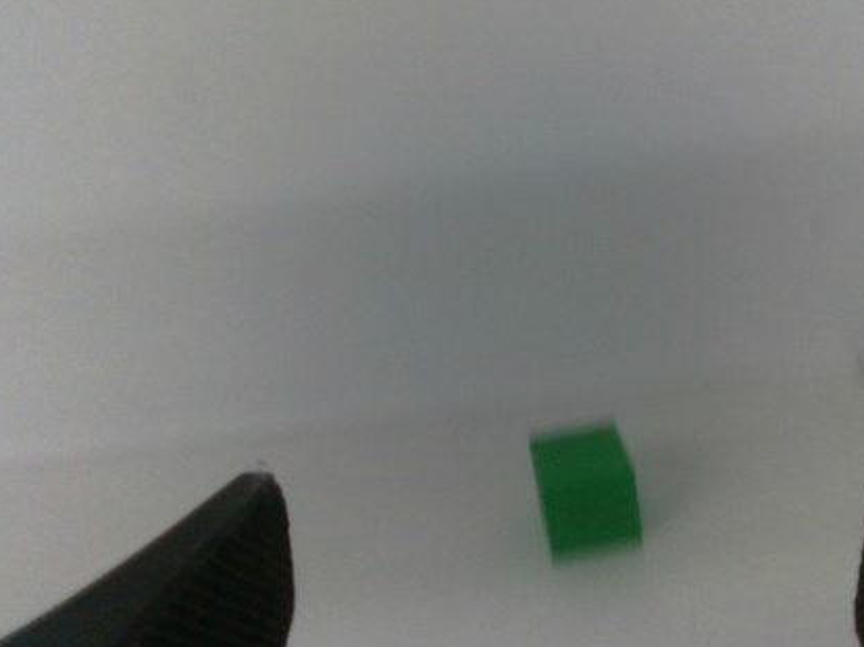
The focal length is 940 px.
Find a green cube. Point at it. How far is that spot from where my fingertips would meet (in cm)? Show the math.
Where the fingertips would meet: at (579, 542), depth ~ 11.9 cm
Green cube: at (586, 489), depth ~ 47.5 cm
Ahead = object depth - fingertip depth = 47.5 - 11.9 = 35.6 cm
Right of the fingertips ~ 2.3 cm
Down from the fingertips ~ 6.9 cm
Total distance = sqrt(ahead**2 + right**2 + down**2) = sqrt(35.6**2 + 2.3**2 + 6.9**2) = 36.3 cm
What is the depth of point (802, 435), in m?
0.57
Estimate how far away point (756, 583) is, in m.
0.46
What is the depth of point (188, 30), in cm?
54.0
